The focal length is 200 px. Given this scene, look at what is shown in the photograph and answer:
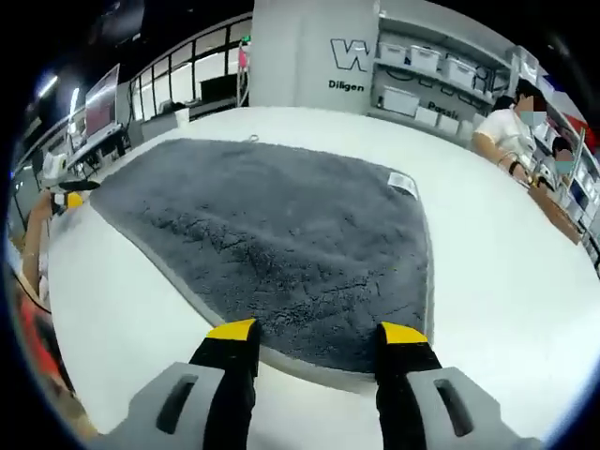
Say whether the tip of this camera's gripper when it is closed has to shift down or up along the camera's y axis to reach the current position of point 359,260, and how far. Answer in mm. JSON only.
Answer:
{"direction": "up", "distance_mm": 33}

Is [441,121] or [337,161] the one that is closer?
[337,161]

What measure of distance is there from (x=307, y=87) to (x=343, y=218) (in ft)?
8.88

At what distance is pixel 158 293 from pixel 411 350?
184 mm

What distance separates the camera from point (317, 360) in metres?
0.10

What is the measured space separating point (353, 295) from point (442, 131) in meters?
2.24

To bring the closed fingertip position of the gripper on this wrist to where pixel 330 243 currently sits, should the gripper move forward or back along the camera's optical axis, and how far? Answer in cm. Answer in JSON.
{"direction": "forward", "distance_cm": 5.1}

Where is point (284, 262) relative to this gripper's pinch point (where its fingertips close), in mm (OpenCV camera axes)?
(-32, -32, 31)

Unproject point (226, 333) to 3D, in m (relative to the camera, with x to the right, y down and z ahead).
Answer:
(-0.044, 0.052, 0.088)

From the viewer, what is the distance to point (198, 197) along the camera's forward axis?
0.744ft

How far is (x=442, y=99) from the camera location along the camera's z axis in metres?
1.61

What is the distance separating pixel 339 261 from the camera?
0.16m

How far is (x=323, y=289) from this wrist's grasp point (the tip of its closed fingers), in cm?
2.2

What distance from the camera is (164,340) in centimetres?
9.9

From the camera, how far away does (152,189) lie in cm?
24.7

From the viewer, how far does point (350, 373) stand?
3.88 inches

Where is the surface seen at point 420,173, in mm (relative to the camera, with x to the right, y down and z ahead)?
(215, -117, 333)

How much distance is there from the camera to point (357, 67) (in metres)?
1.77

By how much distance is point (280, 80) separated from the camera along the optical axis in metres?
2.05

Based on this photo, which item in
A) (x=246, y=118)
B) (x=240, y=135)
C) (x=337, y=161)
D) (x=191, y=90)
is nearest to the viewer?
(x=337, y=161)

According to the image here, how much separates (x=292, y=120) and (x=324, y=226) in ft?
1.92

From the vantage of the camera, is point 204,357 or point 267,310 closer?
point 204,357

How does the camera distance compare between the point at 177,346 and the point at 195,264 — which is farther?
the point at 195,264

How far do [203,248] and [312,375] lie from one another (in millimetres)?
143

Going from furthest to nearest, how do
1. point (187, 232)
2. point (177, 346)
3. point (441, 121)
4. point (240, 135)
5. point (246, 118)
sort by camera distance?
point (441, 121)
point (246, 118)
point (240, 135)
point (187, 232)
point (177, 346)

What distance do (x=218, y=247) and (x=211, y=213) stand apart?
0.186 feet

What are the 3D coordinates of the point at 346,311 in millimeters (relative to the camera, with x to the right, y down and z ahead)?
(25, 55, 131)
